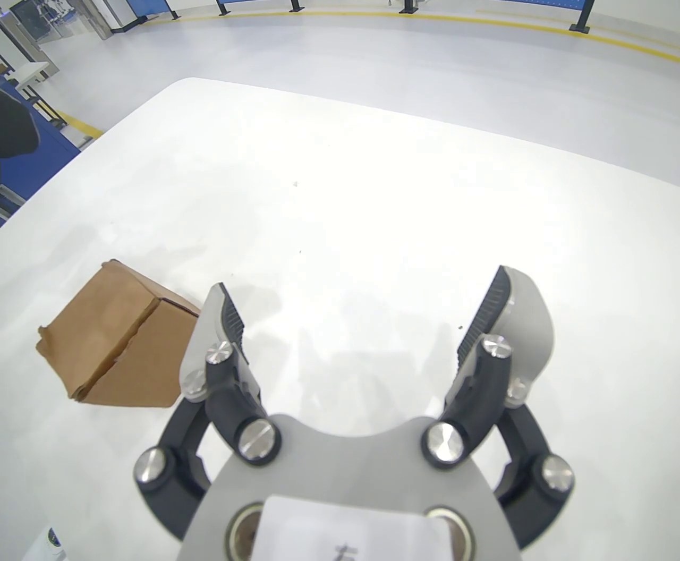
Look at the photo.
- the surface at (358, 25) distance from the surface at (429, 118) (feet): 5.6
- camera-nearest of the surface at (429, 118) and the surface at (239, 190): surface at (239, 190)
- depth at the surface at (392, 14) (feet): 7.8
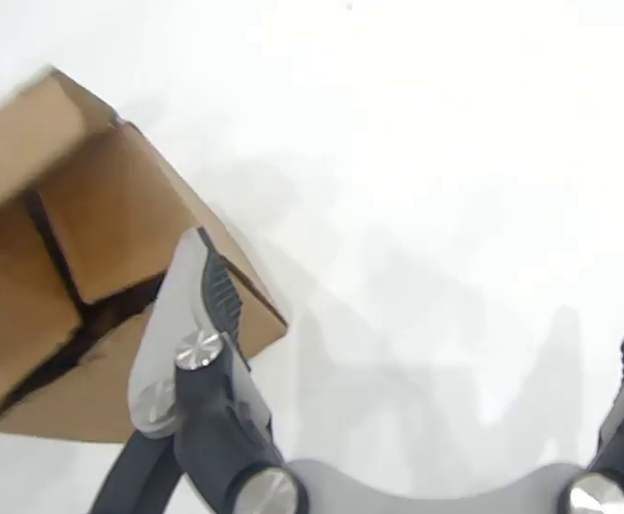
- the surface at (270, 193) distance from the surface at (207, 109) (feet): 0.3
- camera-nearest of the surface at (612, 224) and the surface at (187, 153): surface at (612, 224)
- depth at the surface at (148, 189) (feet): 0.5
